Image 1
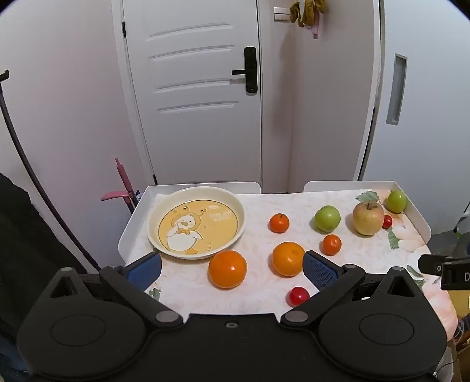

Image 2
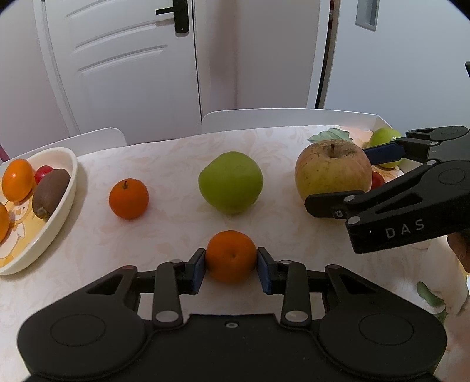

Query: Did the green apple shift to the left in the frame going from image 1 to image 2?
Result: Yes.
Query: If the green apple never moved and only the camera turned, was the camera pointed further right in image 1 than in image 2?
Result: No.
